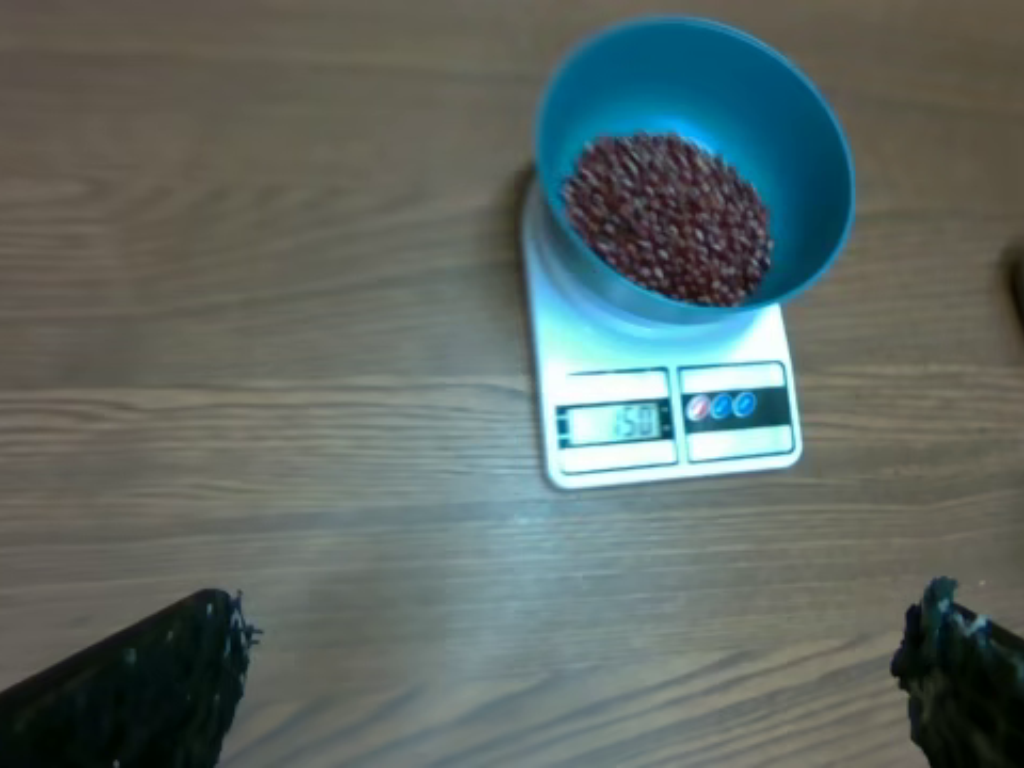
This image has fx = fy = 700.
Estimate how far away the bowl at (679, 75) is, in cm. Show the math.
Real span ≈ 16.1 cm
Edge pixels: (550, 204), (838, 126)
Span in pixels = √((838 - 550)² + (204 - 126)²) = 298 px
Depth = focal length · real span / span in pixels = 700 · 16.1 / 298 = 37.8 cm
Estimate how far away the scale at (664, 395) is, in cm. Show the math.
Real span ≈ 15.3 cm
Edge pixels: (534, 340), (782, 314)
Span in pixels = √((782 - 534)² + (340 - 314)²) = 249 px
Depth = focal length · real span / span in pixels = 700 · 15.3 / 249 = 43.0 cm
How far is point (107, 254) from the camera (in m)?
0.375
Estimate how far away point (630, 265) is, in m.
0.373
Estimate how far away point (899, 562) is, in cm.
41.9
